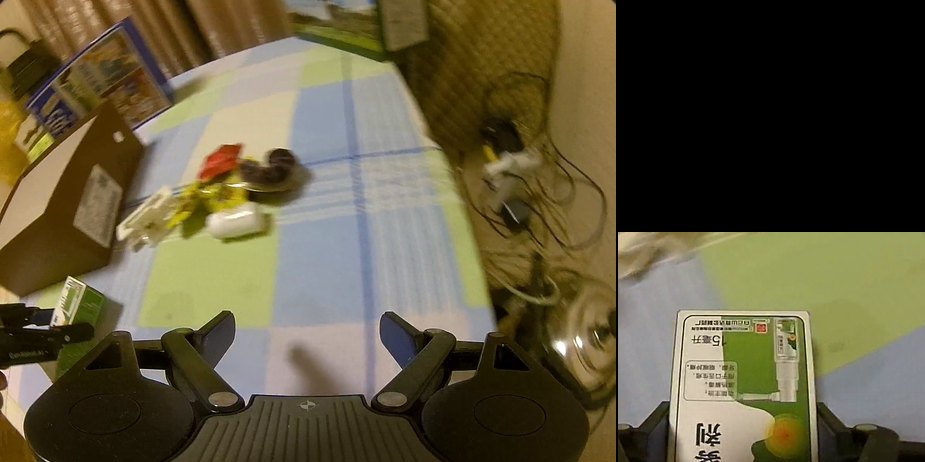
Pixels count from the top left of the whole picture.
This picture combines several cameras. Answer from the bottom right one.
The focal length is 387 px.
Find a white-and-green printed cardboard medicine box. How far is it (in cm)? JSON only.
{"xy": [746, 413], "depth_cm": 13.3}
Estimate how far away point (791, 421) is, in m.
0.132
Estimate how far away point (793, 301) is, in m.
0.208
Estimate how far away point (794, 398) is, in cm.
13.6
